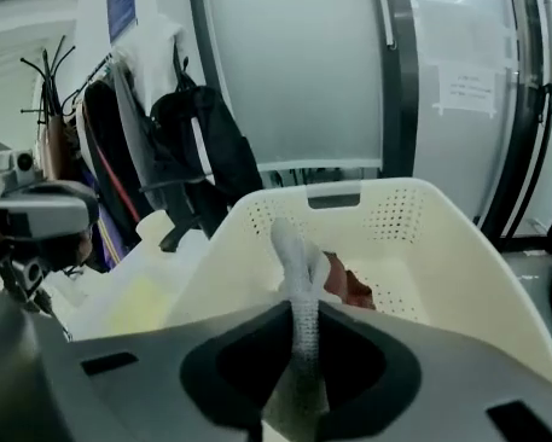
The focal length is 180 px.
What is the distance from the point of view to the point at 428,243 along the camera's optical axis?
0.182m

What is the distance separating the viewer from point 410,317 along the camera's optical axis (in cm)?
19.0

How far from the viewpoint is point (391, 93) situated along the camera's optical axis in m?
0.603

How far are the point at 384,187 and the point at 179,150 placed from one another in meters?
0.584

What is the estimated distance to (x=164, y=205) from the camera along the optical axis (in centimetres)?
69.6

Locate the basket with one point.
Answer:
(449, 260)

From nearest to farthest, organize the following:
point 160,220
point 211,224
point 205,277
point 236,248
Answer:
point 205,277 → point 236,248 → point 211,224 → point 160,220

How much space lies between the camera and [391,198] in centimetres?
20.6

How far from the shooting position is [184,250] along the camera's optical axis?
43.1 centimetres

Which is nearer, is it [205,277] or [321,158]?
[205,277]

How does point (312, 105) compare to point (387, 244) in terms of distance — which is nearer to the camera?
point (387, 244)

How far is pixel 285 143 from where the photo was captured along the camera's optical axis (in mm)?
1027

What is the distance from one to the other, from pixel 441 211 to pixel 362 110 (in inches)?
33.64

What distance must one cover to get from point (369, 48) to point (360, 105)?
0.926ft

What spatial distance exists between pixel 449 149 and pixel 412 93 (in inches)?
14.37

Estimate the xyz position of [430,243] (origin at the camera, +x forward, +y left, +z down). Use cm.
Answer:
(17.7, -18.9, 3.0)

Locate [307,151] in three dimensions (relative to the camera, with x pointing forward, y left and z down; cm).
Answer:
(101.1, -17.8, -40.8)

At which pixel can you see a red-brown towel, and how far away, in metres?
(349,284), 0.239 metres

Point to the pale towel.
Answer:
(302, 265)

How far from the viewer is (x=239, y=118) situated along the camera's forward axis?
1.031 metres
